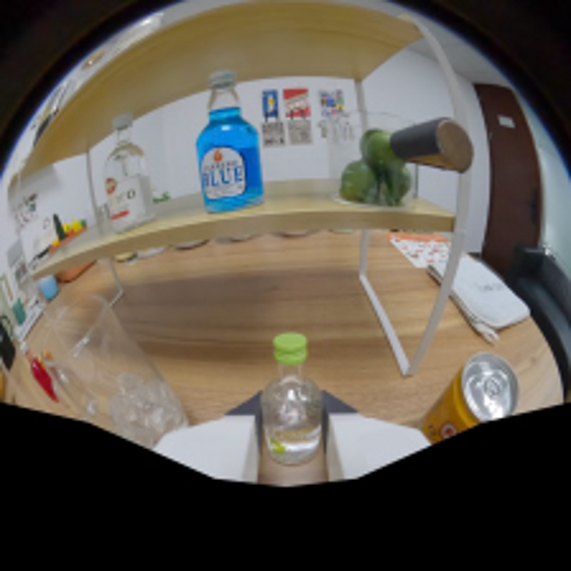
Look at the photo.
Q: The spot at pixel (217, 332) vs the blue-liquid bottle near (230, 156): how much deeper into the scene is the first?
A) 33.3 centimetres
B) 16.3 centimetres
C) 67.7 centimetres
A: B
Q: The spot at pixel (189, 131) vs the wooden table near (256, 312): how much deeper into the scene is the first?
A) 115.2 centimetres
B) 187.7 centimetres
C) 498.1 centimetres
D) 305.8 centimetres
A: A
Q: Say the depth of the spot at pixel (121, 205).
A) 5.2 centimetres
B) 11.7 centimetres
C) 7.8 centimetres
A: B
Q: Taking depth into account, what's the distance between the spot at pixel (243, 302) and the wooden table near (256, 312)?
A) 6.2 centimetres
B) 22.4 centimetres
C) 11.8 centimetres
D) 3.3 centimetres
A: D
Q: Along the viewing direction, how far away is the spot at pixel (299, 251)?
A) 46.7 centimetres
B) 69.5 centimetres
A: A
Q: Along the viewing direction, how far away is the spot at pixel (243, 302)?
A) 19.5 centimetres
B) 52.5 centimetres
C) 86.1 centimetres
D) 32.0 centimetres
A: D
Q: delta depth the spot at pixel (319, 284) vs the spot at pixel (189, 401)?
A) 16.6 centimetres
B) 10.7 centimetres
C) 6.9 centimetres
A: A
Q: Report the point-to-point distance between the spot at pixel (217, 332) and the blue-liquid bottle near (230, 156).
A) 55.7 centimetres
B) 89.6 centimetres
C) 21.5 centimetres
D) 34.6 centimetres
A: C
